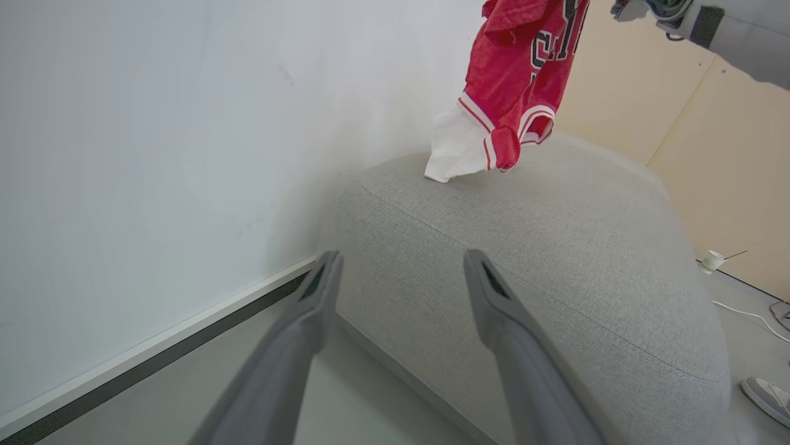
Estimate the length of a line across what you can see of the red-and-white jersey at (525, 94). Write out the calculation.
Physical span ≈ 13.0 cm
Edges: (465, 76), (559, 105)
Span in the image = √((559 − 465)² + (105 − 76)²) = 98 px
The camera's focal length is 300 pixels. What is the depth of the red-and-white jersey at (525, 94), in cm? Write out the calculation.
Depth = focal length × physical span / span in the image = 300 × 13.0 / 98 = 39.8 cm
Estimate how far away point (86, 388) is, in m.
0.382
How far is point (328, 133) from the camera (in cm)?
54.5
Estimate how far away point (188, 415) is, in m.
0.436
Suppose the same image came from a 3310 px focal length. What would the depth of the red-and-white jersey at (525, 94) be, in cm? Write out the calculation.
Depth = focal length × physical span / span in the image = 3310 × 13.0 / 98 = 439.1 cm
